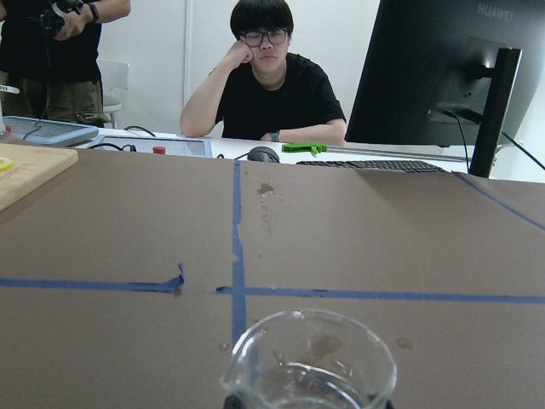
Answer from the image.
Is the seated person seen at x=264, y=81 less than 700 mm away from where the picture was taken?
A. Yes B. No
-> B. No
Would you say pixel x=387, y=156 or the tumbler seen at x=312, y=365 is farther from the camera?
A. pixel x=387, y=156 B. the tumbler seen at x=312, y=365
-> A. pixel x=387, y=156
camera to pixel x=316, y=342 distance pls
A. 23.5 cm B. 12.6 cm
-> A. 23.5 cm
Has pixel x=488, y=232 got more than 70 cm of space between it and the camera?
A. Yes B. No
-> B. No
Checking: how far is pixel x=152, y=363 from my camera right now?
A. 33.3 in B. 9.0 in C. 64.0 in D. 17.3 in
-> B. 9.0 in
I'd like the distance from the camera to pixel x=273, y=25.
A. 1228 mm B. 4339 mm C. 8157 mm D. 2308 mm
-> A. 1228 mm
